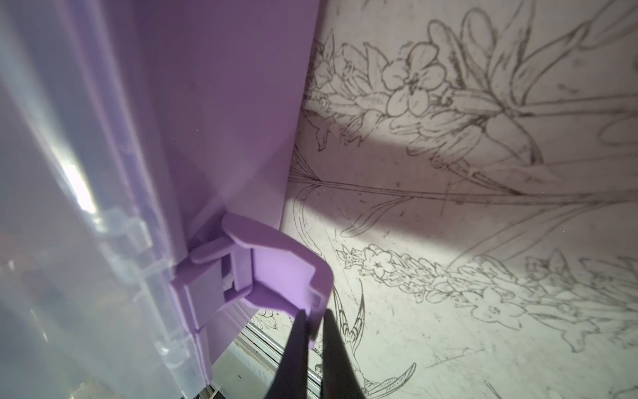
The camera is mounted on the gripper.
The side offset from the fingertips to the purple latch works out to 3 centimetres left.
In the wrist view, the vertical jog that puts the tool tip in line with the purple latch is 2 centimetres up.
